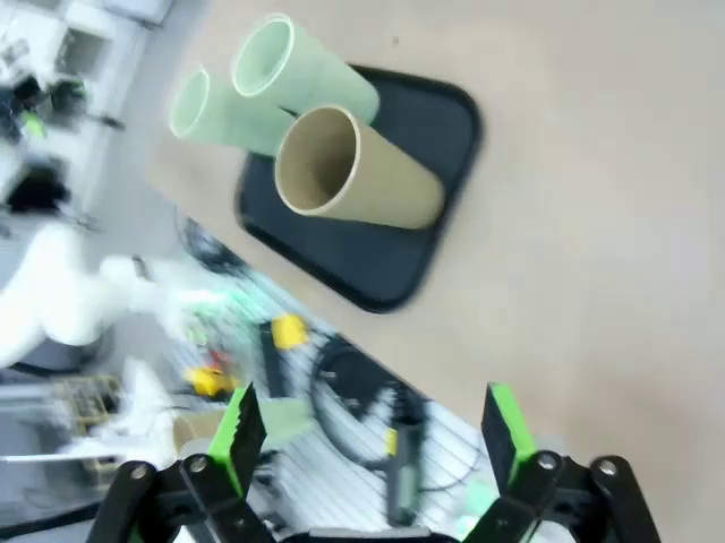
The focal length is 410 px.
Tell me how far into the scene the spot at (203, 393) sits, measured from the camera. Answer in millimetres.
Approx. 802 millimeters.
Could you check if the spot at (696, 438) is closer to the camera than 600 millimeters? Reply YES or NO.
YES.
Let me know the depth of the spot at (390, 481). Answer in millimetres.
Approx. 558 millimeters.
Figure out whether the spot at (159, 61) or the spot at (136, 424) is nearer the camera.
The spot at (136, 424).
